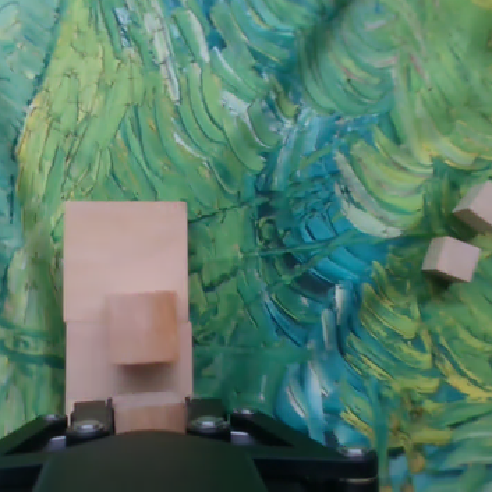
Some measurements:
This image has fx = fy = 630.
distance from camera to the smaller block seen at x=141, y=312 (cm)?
27.5 cm
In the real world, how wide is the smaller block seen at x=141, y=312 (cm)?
3.0 cm
